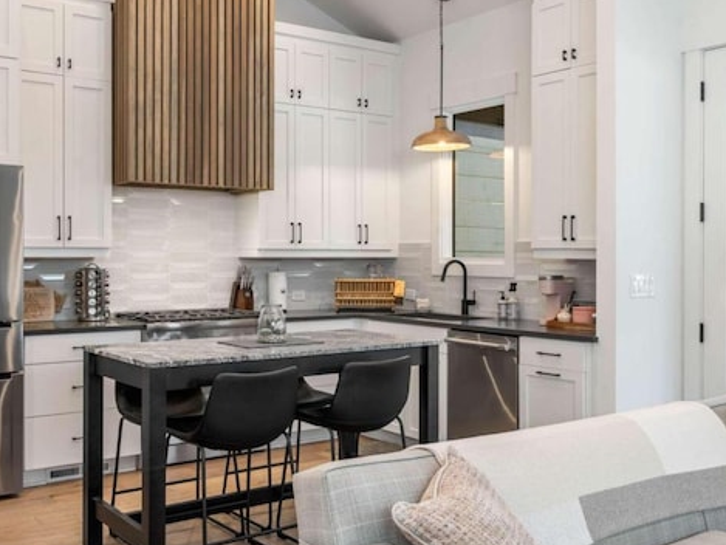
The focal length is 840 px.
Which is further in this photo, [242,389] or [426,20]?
[426,20]

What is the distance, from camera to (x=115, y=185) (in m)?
5.33

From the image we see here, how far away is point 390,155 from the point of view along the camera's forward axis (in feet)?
21.3

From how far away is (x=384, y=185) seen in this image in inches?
254

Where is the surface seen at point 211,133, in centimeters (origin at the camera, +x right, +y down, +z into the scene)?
(-98, -90, 545)

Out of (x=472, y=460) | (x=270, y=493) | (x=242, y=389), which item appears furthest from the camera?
(x=270, y=493)

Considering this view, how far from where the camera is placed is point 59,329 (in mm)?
4669

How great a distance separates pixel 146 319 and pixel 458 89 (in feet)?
8.97

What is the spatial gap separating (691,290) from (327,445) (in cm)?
257

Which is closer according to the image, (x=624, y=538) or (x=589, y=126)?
(x=624, y=538)

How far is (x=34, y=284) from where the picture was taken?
5151 mm

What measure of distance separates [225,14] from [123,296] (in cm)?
196

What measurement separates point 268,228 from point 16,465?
2252 millimetres

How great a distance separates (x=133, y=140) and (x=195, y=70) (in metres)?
0.65

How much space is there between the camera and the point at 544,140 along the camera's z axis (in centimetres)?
505

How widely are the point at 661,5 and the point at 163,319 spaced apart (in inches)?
134

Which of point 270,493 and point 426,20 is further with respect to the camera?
point 426,20

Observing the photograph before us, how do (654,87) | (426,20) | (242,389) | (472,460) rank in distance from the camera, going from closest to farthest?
(472,460), (242,389), (654,87), (426,20)

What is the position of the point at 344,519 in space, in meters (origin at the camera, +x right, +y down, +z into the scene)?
(-0.04, 0.59, 2.00)

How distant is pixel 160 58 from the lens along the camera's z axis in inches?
204

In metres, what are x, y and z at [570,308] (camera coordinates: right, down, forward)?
(1.23, 0.22, 5.00)

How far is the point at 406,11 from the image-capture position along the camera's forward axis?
613cm

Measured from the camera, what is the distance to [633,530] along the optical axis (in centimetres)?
247
